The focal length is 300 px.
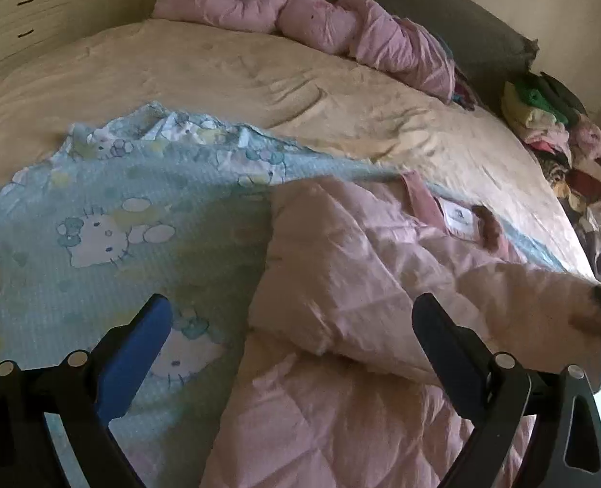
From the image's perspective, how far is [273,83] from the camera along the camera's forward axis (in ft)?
2.12

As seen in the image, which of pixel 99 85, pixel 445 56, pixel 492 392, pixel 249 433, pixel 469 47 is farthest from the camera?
pixel 469 47

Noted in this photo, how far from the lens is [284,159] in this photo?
0.39m

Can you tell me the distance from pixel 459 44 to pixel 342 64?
102.5cm

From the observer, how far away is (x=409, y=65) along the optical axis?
967mm

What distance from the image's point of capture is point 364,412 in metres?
0.21

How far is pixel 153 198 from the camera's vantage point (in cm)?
31.4

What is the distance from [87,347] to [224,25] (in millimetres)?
1204

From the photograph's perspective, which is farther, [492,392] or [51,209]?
[51,209]

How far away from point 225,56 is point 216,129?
1.579 feet

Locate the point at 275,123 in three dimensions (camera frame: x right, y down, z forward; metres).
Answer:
(-0.046, -0.221, 0.513)

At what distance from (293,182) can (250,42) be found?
855 millimetres

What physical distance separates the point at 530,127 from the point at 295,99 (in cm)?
140.1

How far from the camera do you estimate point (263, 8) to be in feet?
2.97

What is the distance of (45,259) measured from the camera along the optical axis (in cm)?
22.2

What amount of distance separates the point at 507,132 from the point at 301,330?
1.61 m

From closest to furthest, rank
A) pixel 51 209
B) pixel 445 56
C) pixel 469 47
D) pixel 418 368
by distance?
pixel 418 368, pixel 51 209, pixel 445 56, pixel 469 47

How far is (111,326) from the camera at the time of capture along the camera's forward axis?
215mm

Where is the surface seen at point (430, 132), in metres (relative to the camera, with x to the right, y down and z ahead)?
(0.363, -0.302, 0.722)

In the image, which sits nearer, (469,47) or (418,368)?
(418,368)

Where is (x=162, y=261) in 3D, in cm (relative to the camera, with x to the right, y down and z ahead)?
(-13.7, 1.9, 27.3)

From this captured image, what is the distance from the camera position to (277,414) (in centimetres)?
18.7
